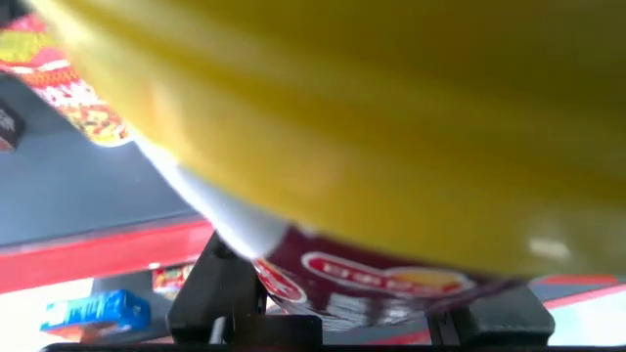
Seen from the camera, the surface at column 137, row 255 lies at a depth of 0.286 m.
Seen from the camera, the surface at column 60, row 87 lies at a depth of 0.256 m.
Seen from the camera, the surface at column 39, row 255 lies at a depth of 0.270 m.
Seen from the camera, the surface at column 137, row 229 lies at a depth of 0.280 m.
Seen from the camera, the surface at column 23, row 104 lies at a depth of 0.366 m.
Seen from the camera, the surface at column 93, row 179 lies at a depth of 0.306 m.
